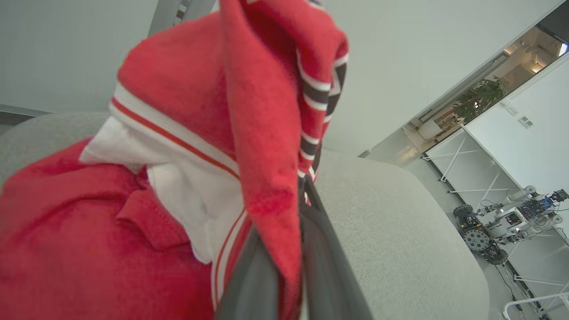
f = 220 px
Of the point at <72, 87> and the point at <411, 133>, the one farther from the camera is the point at <411, 133>.
Taking depth into account, the point at <411, 133> and the point at <353, 192> are 421 cm apart.
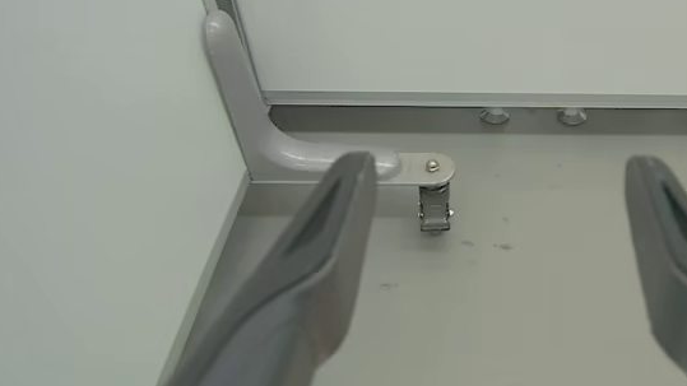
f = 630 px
Of the point at <87, 57> and the point at <203, 126>, the one farther from the camera is the point at <203, 126>.
Taking depth into account, the point at <203, 126> and the point at <87, 57> are 16 cm apart.
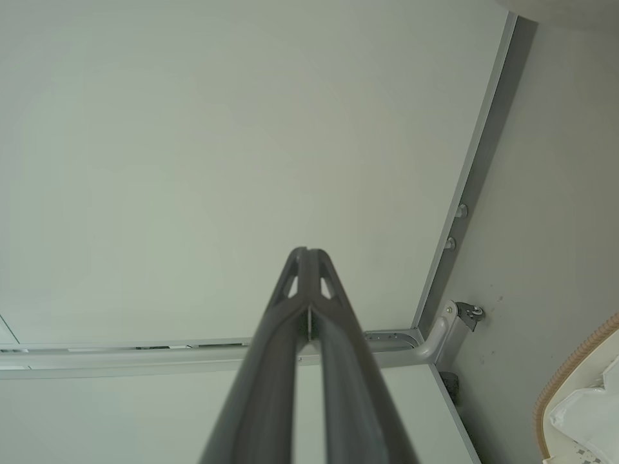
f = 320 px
Taking depth into account, the point at <0, 303> and the point at <362, 299> are 93 cm apart.
